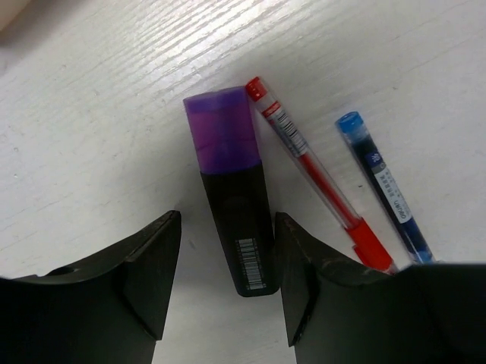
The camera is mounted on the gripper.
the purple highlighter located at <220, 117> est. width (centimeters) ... 2.5
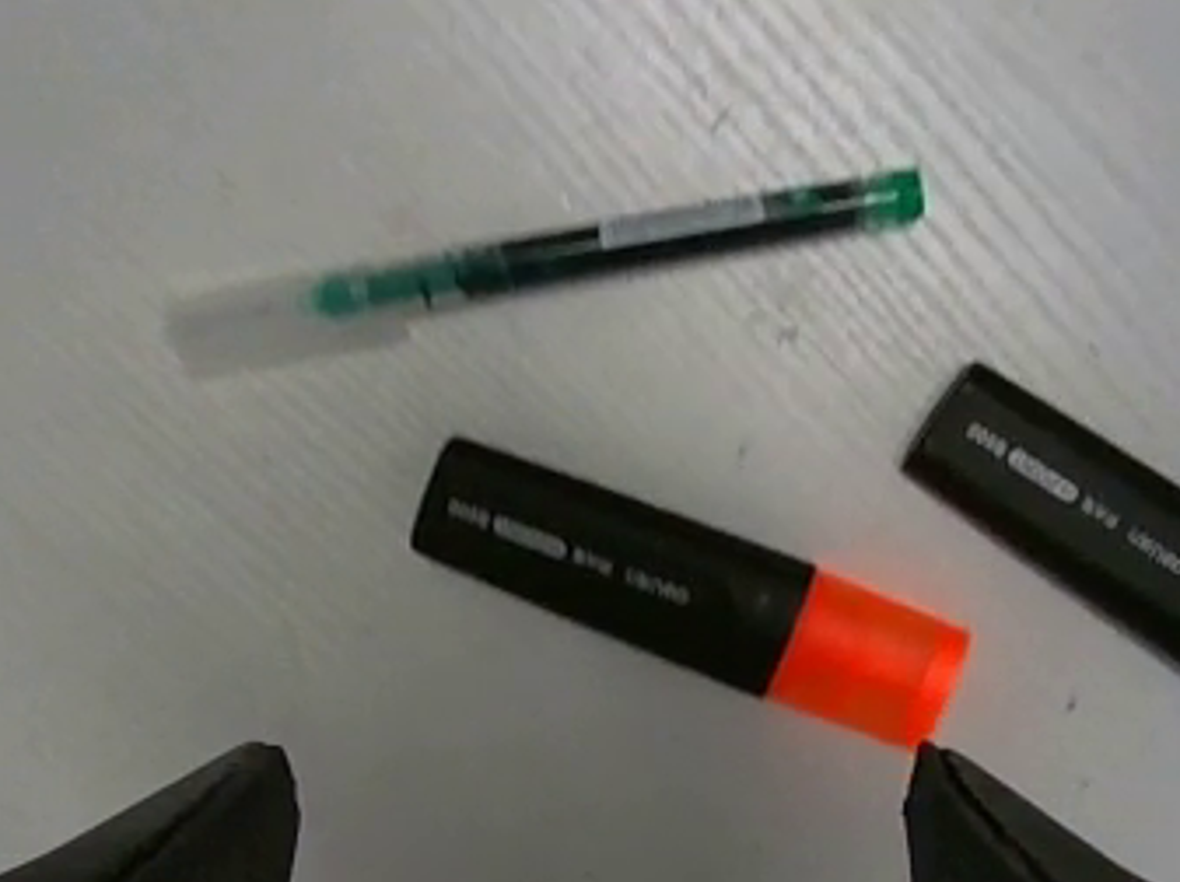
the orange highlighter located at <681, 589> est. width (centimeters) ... 2.5
